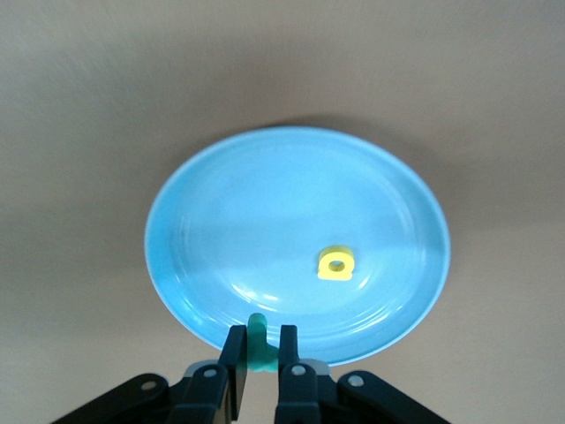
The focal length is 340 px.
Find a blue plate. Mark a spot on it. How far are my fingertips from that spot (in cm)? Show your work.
Where the fingertips would meet: at (263, 345), depth ≈ 16.4 cm
Blue plate: at (242, 223), depth ≈ 23.0 cm
Forward = object depth - fingertip depth = 23.0 - 16.4 = 6.6 cm
Right of the fingertips ≈ -1.8 cm
Down from the fingertips ≈ -5.7 cm
Distance = sqrt(forward^2 + right^2 + down^2) = sqrt(6.6^2 + (-1.8)^2 + (-5.7)^2) = 8.9 cm
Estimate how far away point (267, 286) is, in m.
0.26
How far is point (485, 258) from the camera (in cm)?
24.0
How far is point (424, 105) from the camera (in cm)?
18.9
